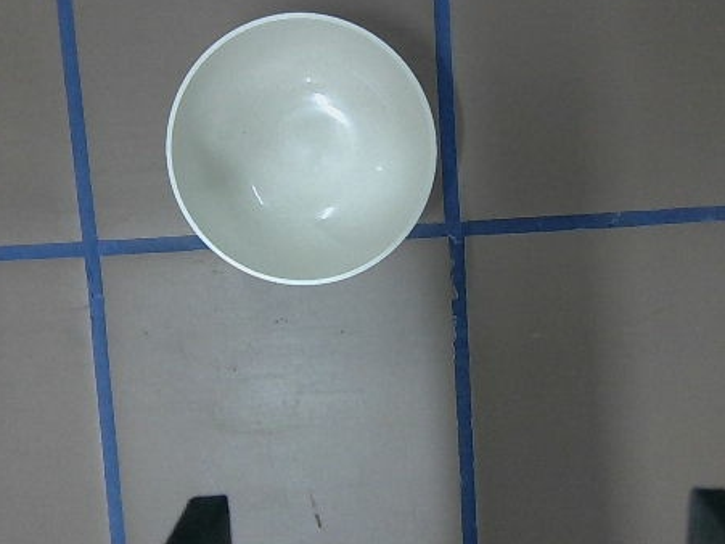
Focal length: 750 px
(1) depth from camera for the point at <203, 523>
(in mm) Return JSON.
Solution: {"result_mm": 135}
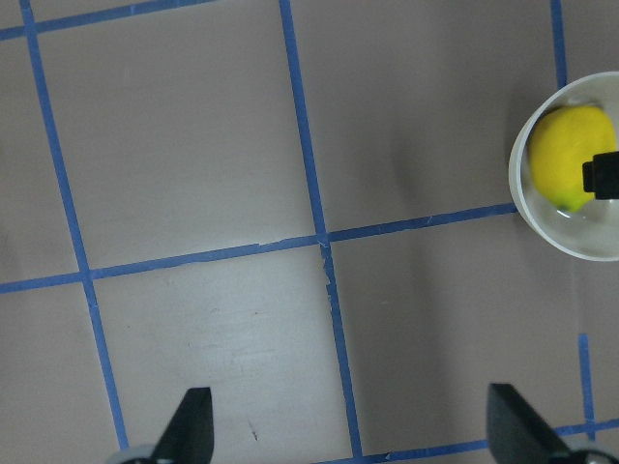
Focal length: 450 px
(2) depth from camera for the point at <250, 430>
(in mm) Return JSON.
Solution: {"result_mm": 465}
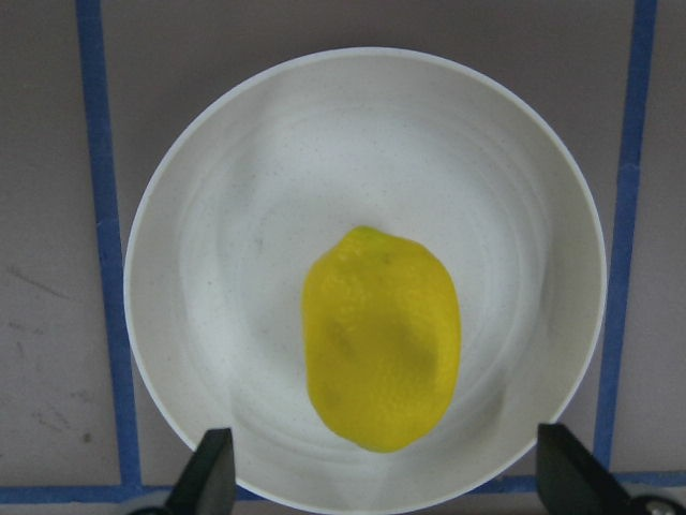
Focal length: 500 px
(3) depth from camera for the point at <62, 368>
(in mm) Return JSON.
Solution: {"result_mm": 233}
